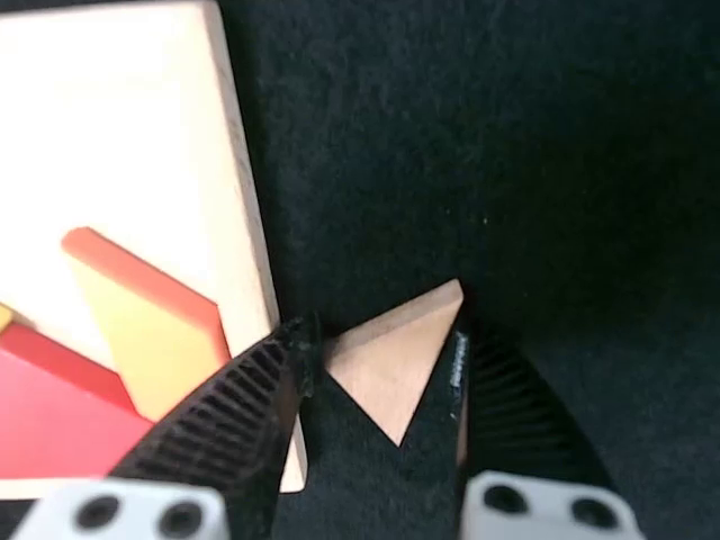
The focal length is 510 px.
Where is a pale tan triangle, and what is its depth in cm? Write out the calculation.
Position in the image: (380, 360)
Edge pixels: (351, 329), (433, 365)
Size in pixels = √((433 - 351)² + (365 - 329)²) = 90 px
Actual size ≈ 2.1 cm
Depth = focal length · actual size / size in pixels = 510 · 2.1 / 90 = 11.9 cm
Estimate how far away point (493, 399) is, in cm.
9.7
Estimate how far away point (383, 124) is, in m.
0.092
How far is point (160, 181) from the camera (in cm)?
9.5
